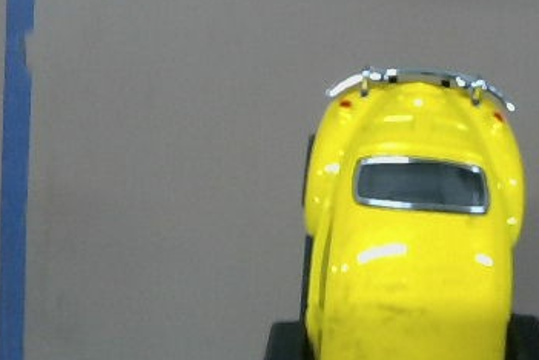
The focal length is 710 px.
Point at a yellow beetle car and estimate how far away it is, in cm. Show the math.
Location: (413, 194)
Endpoints: (310, 269), (511, 275)
Apparent span = √((511 − 310)² + (275 − 269)²) = 201 px
Physical span ≈ 4.2 cm
Distance from the camera = focal length × physical span / apparent span = 710 × 4.2 / 201 = 14.8 cm
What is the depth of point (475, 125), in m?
0.154
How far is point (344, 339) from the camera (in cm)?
14.1
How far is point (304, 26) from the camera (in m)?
0.278
